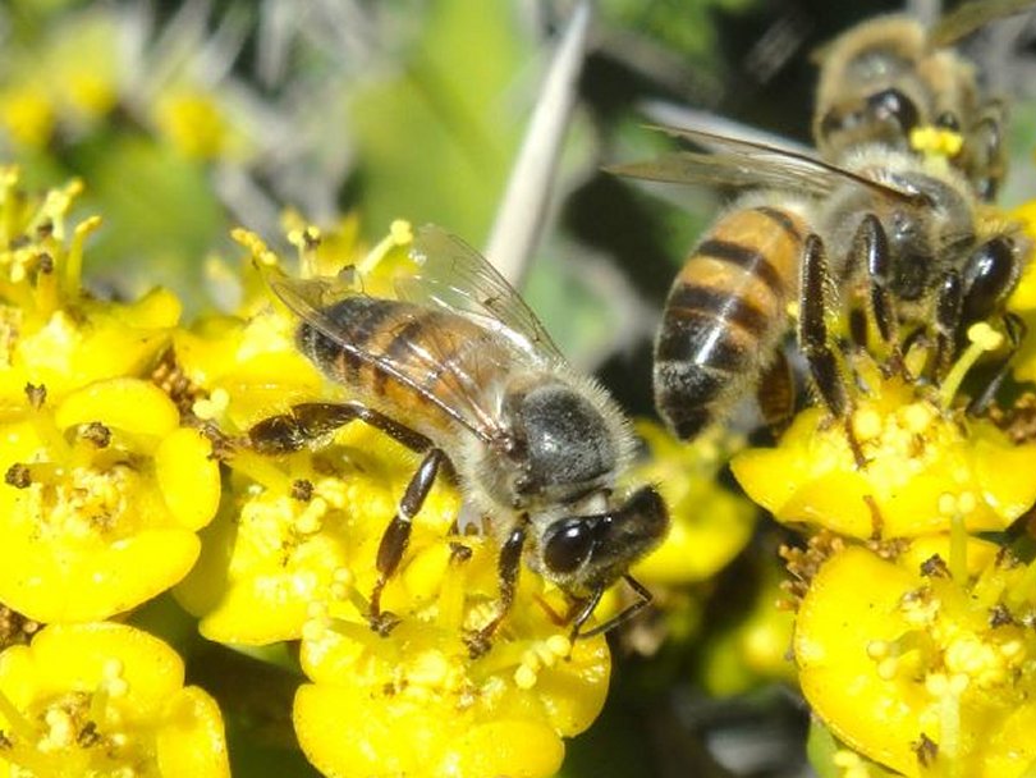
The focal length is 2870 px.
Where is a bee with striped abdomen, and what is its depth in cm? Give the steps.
Position in the image: (478, 421)
Endpoints: (271, 277), (649, 595)
Span in pixels = √((649 - 271)² + (595 - 277)²) = 494 px
True span ≈ 1.2 cm
Depth = focal length × true span / span in pixels = 2870 × 1.2 / 494 = 7.0 cm
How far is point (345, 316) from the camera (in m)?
0.07
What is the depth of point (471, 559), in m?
0.07
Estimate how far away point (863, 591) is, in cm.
6.7
